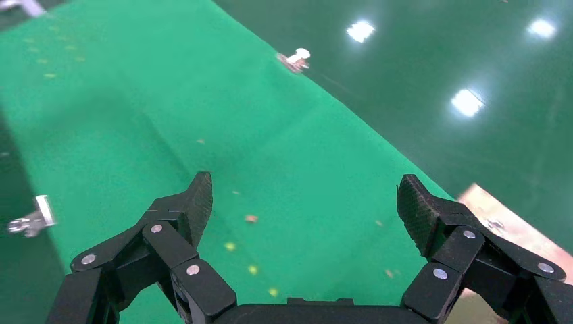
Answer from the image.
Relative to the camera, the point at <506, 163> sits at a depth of 48.4 centimeters.
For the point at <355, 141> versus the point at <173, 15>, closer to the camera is the point at <355, 141>.
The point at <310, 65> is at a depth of 62.7 centimeters.
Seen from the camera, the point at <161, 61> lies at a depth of 68.6 centimeters.
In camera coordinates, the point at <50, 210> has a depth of 54.7 centimeters.
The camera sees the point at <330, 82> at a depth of 60.0 centimeters.
